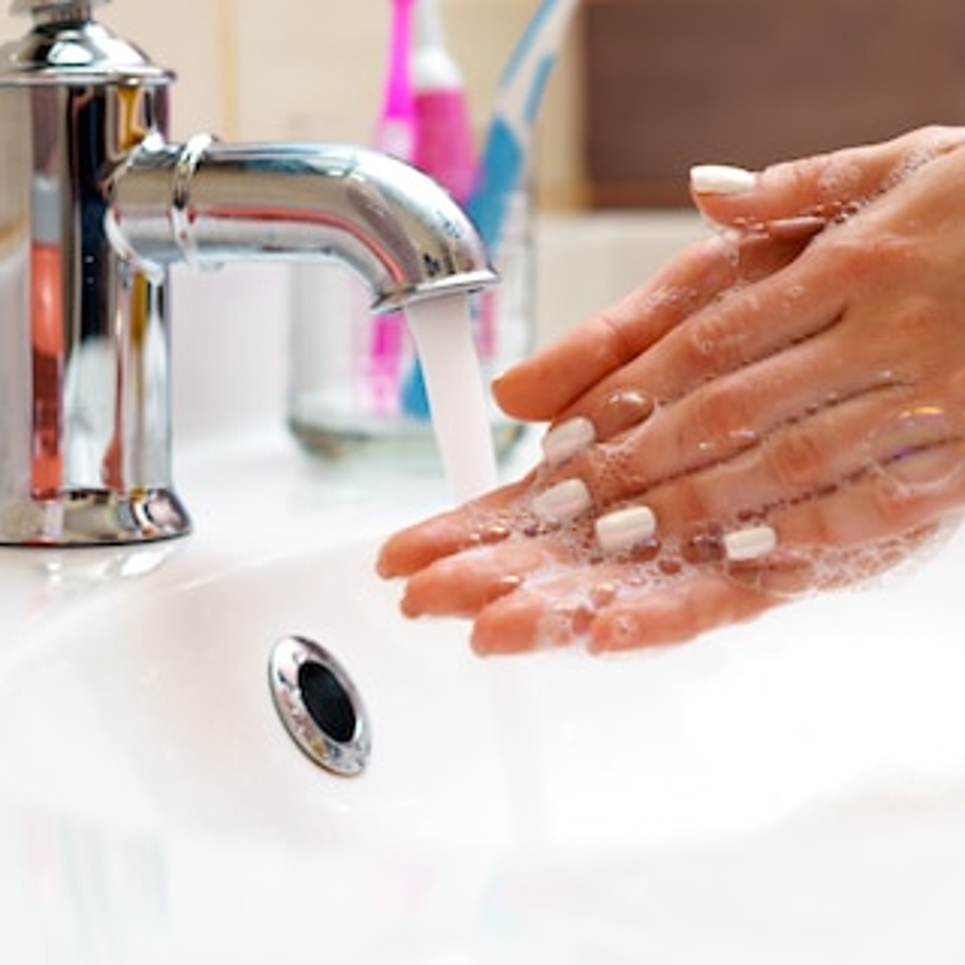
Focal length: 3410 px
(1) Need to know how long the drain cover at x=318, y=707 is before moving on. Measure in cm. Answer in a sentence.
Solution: The maximum extent of the drain cover at x=318, y=707 is roughly 3.5 cm.
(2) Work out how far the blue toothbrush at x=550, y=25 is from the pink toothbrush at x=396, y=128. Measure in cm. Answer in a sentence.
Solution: A straight line from the blue toothbrush at x=550, y=25 to the pink toothbrush at x=396, y=128 would be 5.1 cm long.
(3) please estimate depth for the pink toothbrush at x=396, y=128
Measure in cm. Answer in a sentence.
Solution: The camera is separated from the pink toothbrush at x=396, y=128 by 92.0 cm.
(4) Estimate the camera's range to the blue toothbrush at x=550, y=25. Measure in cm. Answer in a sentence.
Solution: Relative to the camera, the blue toothbrush at x=550, y=25 sits at a depth of 92.5 cm.
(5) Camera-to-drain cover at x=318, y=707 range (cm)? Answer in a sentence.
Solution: From where the picture was taken, the drain cover at x=318, y=707 is about 76.4 cm away.
